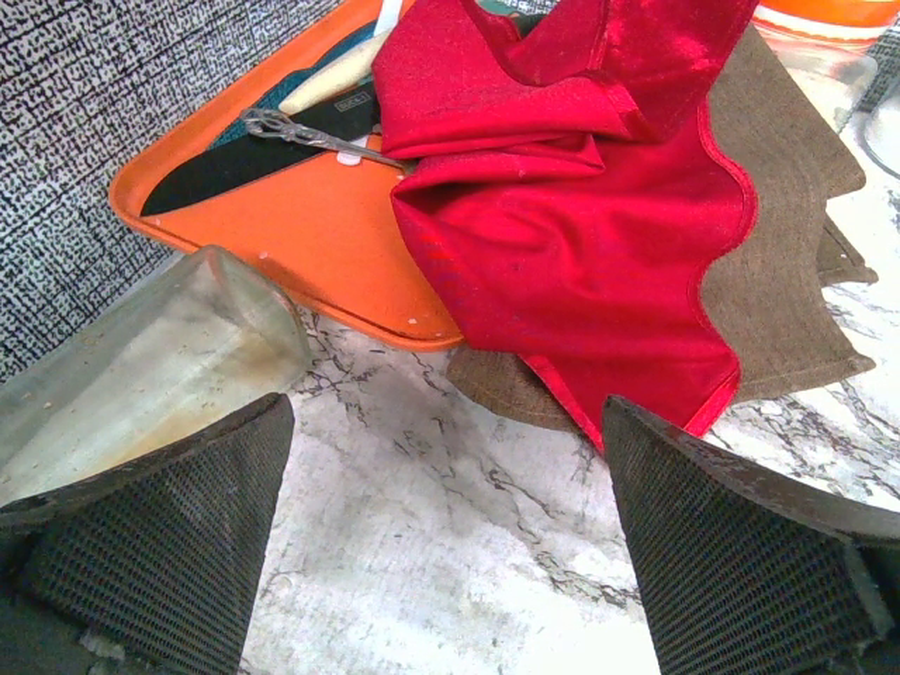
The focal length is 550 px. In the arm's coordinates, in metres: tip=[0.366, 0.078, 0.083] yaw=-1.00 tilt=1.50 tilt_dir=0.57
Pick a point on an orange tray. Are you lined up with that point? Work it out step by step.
Orange tray: at (314, 224)
Spot straight below the gripper: (422, 505)
Gap right in the picture: about -0.061 m
Gap up in the picture: about 0.147 m
Picture right, in the arm's axes = (cos(yaw), sin(yaw)) = (cos(-1.00), sin(-1.00)) = (0.540, -0.841)
Picture up, in the arm's axes = (-sin(yaw), cos(yaw)) = (0.841, 0.540)
Move = gap right * picture right + gap up * picture up = -0.061 * (0.540, -0.841) + 0.147 * (0.841, 0.540) = (0.091, 0.131) m
Goal = tip + move = (0.366, 0.078) + (0.091, 0.131) = (0.457, 0.209) m
Distance to move = sqrt(0.091^2 + 0.131^2) = 0.160 m
Lined up (within 0.02 m)? 0.160 >= 0.02, so no
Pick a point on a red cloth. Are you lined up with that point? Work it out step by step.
Red cloth: at (570, 204)
Spot straight below the gripper: (422, 505)
Gap right in the picture: about 0.059 m
Gap up in the picture: about 0.110 m
Picture right, in the arm's axes = (cos(yaw), sin(yaw)) = (cos(-1.00), sin(-1.00)) = (0.540, -0.841)
Picture up, in the arm's axes = (-sin(yaw), cos(yaw)) = (0.841, 0.540)
Move = gap right * picture right + gap up * picture up = 0.059 * (0.540, -0.841) + 0.110 * (0.841, 0.540) = (0.124, 0.010) m
Goal = tip + move = (0.366, 0.078) + (0.124, 0.010) = (0.490, 0.088) m
Distance to move = sqrt(0.124^2 + 0.010^2) = 0.124 m
Lined up (within 0.02 m)? 0.124 >= 0.02, so no
